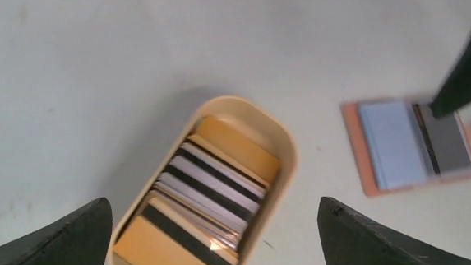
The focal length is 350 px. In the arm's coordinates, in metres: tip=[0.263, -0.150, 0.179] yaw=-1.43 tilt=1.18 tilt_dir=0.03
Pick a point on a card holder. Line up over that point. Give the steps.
Card holder: at (263, 177)
Where the gripper would land: (170, 234)
Offset right in the picture: about 0.087 m
Offset up in the picture: about 0.055 m
Picture right, in the arm's axes = (cos(yaw), sin(yaw)) = (cos(-1.43), sin(-1.43)) = (0.140, -0.990)
Picture up, in the arm's axes = (-sin(yaw), cos(yaw)) = (0.990, 0.140)
Move = offset right * picture right + offset up * picture up = 0.087 * (0.140, -0.990) + 0.055 * (0.990, 0.140) = (0.067, -0.078) m
Target = tip + move = (0.263, -0.150) + (0.067, -0.078) = (0.330, -0.228) m
Distance to move = sqrt(0.067^2 + (-0.078)^2) = 0.103 m
Lined up already (within 0.02 m)? 0.103 >= 0.02, so no
